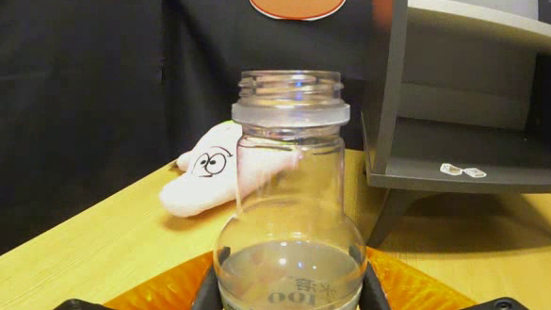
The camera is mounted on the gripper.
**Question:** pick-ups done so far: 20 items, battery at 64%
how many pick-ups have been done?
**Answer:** 20 items

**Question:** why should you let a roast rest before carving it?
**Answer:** resting helps the meat hold on to its juices when you slice it.

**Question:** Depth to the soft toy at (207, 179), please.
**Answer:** roughly 36.5 cm

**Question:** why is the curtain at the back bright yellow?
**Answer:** it isn't, it's black

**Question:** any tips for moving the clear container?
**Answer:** keep it upright and grip it gently

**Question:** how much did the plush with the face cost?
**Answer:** can't tell from the photo

